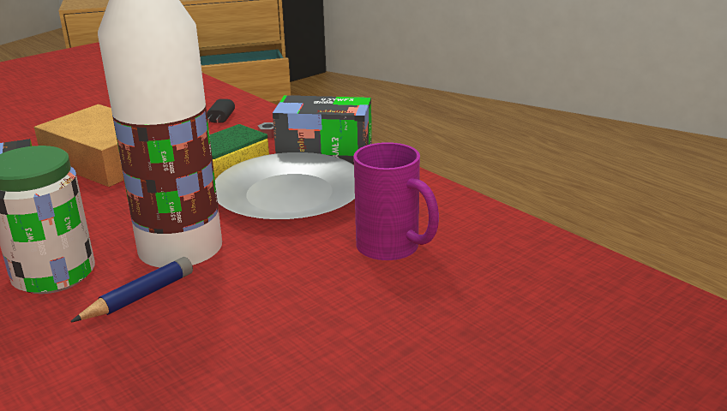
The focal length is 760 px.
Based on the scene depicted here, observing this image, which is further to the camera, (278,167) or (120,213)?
(278,167)

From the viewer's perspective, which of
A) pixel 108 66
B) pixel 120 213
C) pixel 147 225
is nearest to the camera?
pixel 108 66

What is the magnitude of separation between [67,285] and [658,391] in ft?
1.76

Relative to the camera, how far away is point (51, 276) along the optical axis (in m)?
0.72

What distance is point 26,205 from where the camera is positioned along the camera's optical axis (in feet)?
2.24

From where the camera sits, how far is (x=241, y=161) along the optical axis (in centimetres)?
96.9

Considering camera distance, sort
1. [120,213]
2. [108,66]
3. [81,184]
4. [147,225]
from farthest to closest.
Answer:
[81,184]
[120,213]
[147,225]
[108,66]

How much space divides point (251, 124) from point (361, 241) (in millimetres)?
403

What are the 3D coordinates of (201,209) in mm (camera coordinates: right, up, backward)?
(-161, -4, -758)

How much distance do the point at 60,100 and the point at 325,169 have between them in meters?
0.53

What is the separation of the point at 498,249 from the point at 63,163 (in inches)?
17.04

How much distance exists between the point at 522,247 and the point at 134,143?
0.40m

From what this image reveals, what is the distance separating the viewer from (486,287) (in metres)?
0.73

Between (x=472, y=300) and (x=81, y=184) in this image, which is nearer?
(x=472, y=300)

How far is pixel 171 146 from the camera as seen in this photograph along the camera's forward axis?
2.339ft

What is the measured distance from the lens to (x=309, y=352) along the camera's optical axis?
0.65 meters

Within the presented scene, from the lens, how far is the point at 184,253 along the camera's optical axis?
0.77 m

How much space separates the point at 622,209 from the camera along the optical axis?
2.55 meters

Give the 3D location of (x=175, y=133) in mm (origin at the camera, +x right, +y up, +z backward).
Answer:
(-175, 67, -709)

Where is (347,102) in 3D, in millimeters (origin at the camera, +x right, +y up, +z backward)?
(-21, 134, -993)

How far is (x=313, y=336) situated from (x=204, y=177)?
0.20 meters

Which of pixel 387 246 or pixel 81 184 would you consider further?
pixel 81 184

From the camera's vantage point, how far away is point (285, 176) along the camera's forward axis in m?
0.95
